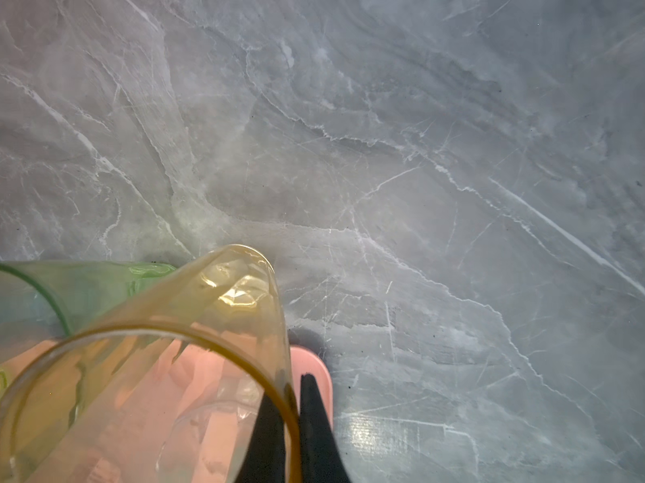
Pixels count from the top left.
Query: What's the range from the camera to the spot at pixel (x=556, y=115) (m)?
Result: 0.263 metres from the camera.
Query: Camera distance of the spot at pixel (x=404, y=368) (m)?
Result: About 0.254 metres.
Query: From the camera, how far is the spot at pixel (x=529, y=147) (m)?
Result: It's 0.261 metres away.
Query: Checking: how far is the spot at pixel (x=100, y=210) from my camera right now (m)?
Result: The spot at pixel (x=100, y=210) sits about 0.234 metres away.
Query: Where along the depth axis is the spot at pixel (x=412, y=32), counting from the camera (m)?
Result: I'd estimate 0.254 metres.
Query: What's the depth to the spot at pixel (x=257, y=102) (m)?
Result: About 0.244 metres.
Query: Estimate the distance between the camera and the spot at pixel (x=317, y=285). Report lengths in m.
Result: 0.248 metres from the camera.
